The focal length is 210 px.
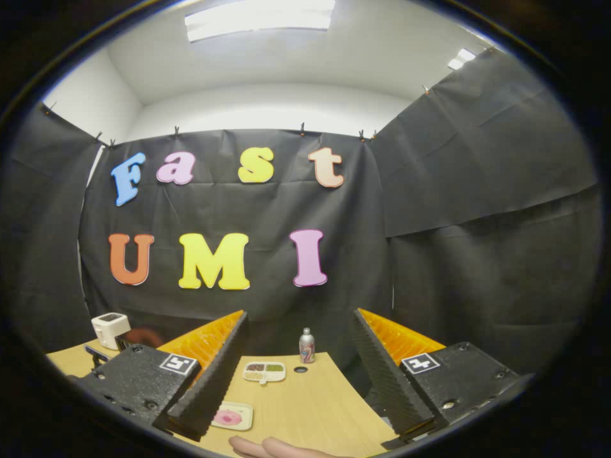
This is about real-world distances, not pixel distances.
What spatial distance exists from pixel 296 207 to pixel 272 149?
16.82 inches

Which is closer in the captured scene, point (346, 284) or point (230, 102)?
point (346, 284)

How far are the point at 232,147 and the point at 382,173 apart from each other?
896mm

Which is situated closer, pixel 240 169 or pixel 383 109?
pixel 240 169

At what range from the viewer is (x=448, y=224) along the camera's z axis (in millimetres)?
684

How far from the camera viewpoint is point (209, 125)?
44.85 inches

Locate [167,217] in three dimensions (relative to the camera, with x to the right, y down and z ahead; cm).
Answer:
(-70.0, -6.9, 87.3)

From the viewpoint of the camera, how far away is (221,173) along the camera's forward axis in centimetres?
99.2

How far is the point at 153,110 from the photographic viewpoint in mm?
1402

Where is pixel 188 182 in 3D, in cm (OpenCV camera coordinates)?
(-62.3, -28.8, 93.9)

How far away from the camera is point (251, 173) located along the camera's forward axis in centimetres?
102.7

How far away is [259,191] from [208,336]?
3.195 ft

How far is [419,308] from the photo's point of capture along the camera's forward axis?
78.6 centimetres

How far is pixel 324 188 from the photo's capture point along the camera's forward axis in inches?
42.98

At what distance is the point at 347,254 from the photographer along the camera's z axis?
103.3 cm

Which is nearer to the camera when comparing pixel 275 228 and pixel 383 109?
pixel 275 228

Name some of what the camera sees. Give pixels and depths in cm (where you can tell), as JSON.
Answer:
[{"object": "plate", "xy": [232, 416]}, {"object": "divided dish", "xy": [264, 371], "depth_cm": 59.8}]

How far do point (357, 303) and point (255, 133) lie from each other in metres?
1.238
